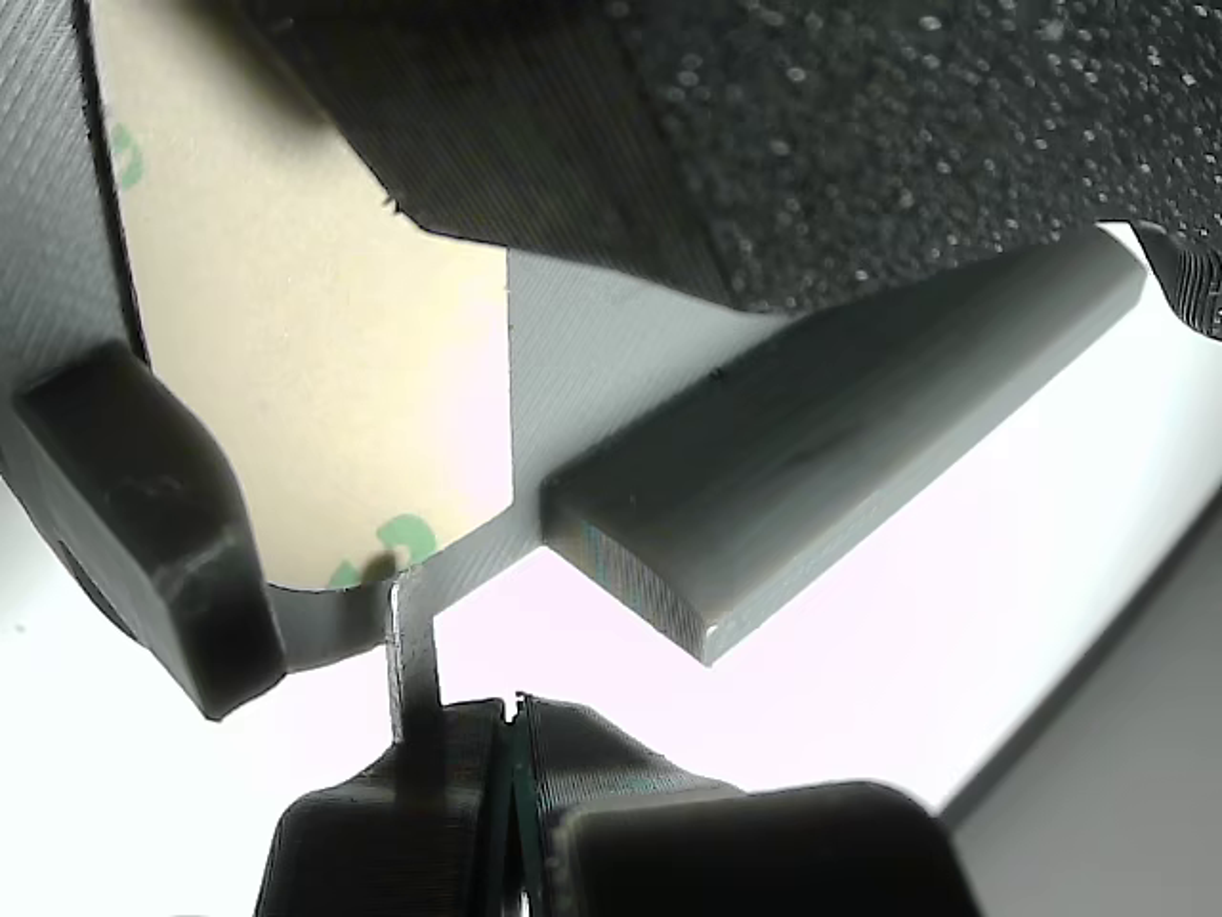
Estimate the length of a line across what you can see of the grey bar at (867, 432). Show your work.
Actual size ≈ 2.2 cm
Edges: (785, 330), (915, 493)
Size in the image = √((915 − 785)² + (493 − 330)²) = 208 px
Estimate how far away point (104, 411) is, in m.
0.071
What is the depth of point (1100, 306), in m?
0.155
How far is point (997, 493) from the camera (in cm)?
42.4
